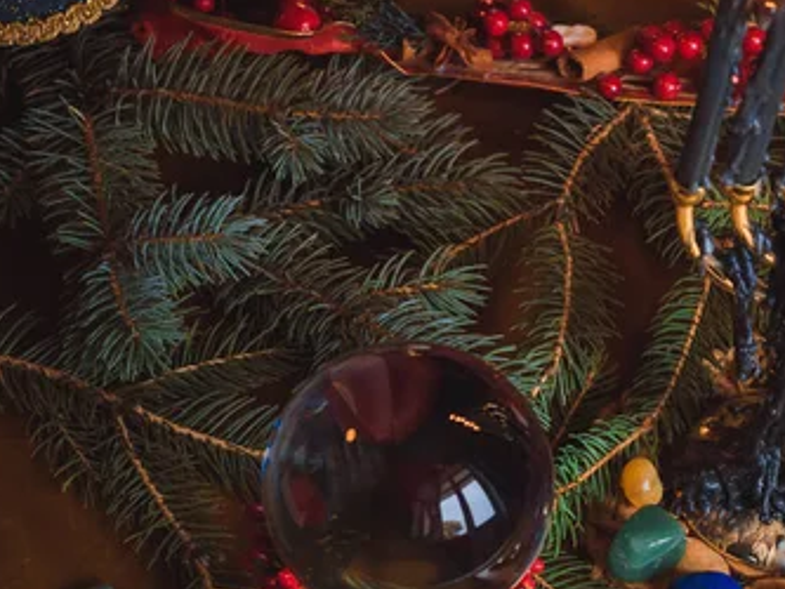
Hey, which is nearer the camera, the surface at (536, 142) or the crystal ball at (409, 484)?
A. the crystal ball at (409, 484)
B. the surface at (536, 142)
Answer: A. the crystal ball at (409, 484)
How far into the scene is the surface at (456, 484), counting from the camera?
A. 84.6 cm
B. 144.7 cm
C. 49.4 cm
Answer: A. 84.6 cm
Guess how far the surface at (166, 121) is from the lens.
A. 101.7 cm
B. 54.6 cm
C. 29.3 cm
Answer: A. 101.7 cm
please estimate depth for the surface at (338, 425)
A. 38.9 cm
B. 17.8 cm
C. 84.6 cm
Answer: C. 84.6 cm
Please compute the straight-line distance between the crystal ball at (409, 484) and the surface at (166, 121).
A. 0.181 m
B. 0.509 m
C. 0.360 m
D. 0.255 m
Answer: D. 0.255 m
